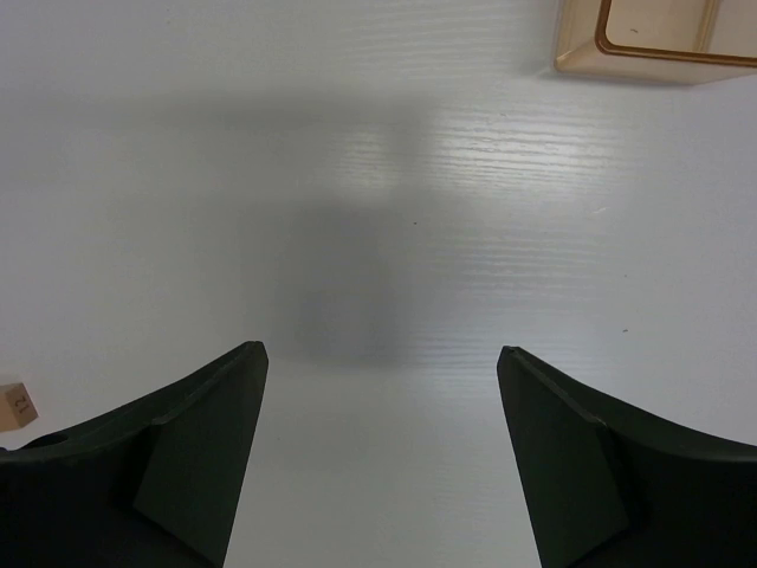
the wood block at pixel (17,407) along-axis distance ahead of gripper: 5 centimeters
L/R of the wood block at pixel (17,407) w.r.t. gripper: left
